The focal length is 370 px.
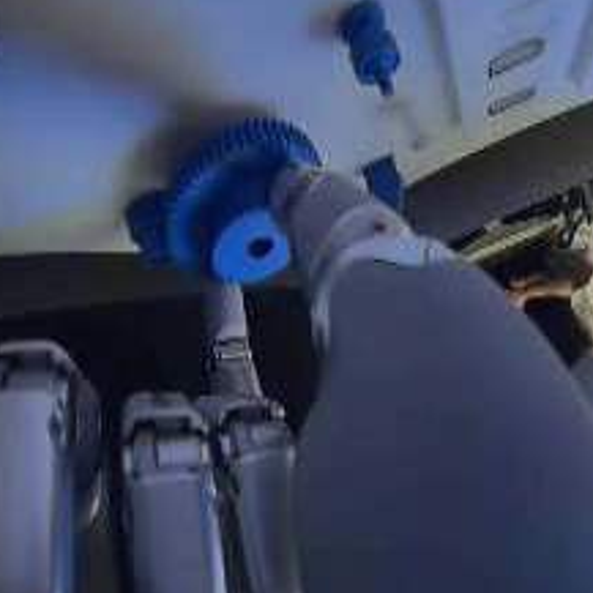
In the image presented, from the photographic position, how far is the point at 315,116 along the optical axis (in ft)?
0.462

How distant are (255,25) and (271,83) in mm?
25

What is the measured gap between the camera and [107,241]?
165 mm

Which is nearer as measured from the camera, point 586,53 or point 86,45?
point 86,45

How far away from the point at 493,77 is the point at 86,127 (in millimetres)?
149

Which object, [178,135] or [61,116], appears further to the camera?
[178,135]

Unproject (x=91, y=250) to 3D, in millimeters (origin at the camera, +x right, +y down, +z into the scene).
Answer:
(-99, -20, 163)

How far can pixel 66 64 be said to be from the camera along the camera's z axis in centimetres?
7.5

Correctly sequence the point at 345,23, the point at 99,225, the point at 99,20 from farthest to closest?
1. the point at 99,225
2. the point at 345,23
3. the point at 99,20

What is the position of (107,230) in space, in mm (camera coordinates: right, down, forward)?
(-86, -26, 156)

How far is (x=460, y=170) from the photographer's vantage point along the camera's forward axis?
10.27 inches

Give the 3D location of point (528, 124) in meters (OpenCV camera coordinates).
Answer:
(0.150, -0.096, 0.205)

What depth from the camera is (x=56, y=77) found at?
76 mm

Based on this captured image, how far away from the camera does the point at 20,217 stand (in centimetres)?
11.5

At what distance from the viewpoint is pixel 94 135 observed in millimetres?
101

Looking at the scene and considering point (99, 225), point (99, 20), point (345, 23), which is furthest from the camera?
point (99, 225)

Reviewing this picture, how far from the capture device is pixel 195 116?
0.116 m

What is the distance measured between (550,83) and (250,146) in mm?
148

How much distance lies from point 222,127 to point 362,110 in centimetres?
5.9

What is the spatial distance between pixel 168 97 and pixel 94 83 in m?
0.023

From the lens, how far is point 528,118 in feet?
0.617
